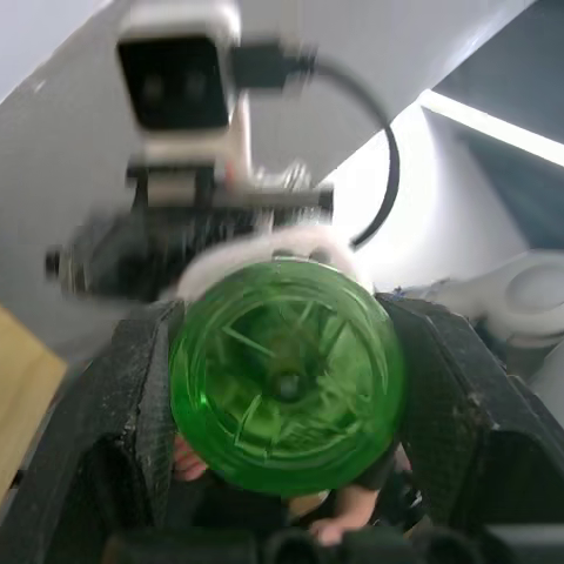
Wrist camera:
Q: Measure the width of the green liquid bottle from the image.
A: 0.041 meters
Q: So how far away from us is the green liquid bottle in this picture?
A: 0.085 meters
